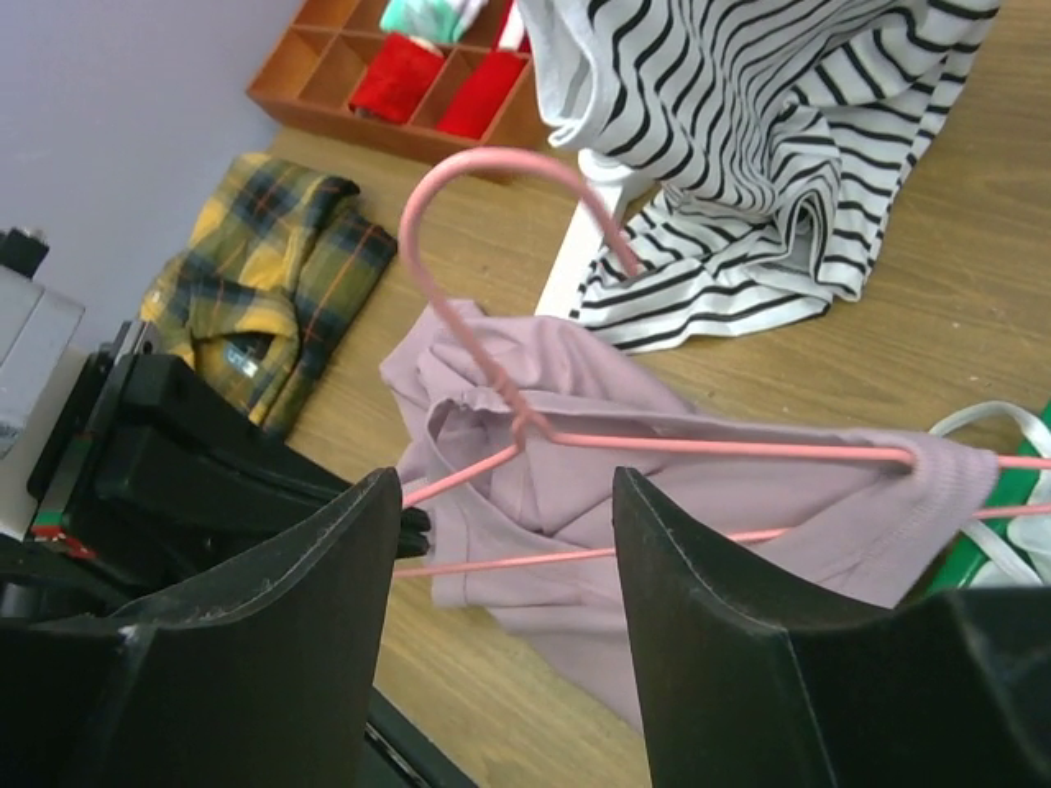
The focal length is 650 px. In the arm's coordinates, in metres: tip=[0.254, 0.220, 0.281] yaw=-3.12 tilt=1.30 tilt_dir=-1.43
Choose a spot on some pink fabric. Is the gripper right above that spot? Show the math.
Pink fabric: pixel (871, 526)
Where the gripper would land: (709, 594)
Error right in the picture ≈ 0.085 m
Error up in the picture ≈ 0.015 m
Picture right, in the arm's axes = (cos(yaw), sin(yaw)) = (cos(-3.12), sin(-3.12)) = (-1.000, -0.022)
Picture up, in the arm's axes = (-sin(yaw), cos(yaw)) = (0.022, -1.000)
Move = error right * picture right + error up * picture up = 0.085 * (-1.000, -0.022) + 0.015 * (0.022, -1.000) = (-0.085, -0.017) m
Target = tip + move = (0.254, 0.220) + (-0.085, -0.017) = (0.169, 0.203) m
Length of the move = sqrt((-0.085)^2 + (-0.017)^2) = 0.087 m
Lined up (within 0.02 m)? 0.087 >= 0.02, so no
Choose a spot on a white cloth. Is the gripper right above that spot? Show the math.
White cloth: pixel (782, 119)
Where the gripper would land: (709, 594)
Error right in the picture ≈ 0.089 m
Error up in the picture ≈ 0.287 m
Picture right, in the arm's axes = (cos(yaw), sin(yaw)) = (cos(-3.12), sin(-3.12)) = (-1.000, -0.022)
Picture up, in the arm's axes = (-sin(yaw), cos(yaw)) = (0.022, -1.000)
Move = error right * picture right + error up * picture up = 0.089 * (-1.000, -0.022) + 0.287 * (0.022, -1.000) = (-0.083, -0.289) m
Target = tip + move = (0.254, 0.220) + (-0.083, -0.289) = (0.171, -0.069) m
Length of the move = sqrt((-0.083)^2 + (-0.289)^2) = 0.301 m
Lined up (within 0.02 m)? 0.301 >= 0.02, so no
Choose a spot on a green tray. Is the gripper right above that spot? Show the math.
Green tray: pixel (964, 558)
Where the gripper would land: (709, 594)
Error right in the picture ≈ 0.121 m
Error up in the picture ≈ 0.002 m
Picture right, in the arm's axes = (cos(yaw), sin(yaw)) = (cos(-3.12), sin(-3.12)) = (-1.000, -0.022)
Picture up, in the arm's axes = (-sin(yaw), cos(yaw)) = (0.022, -1.000)
Move = error right * picture right + error up * picture up = 0.121 * (-1.000, -0.022) + 0.002 * (0.022, -1.000) = (-0.121, -0.005) m
Target = tip + move = (0.254, 0.220) + (-0.121, -0.005) = (0.133, 0.215) m
Length of the move = sqrt((-0.121)^2 + (-0.005)^2) = 0.121 m
Lined up (within 0.02 m)? 0.121 >= 0.02, so no
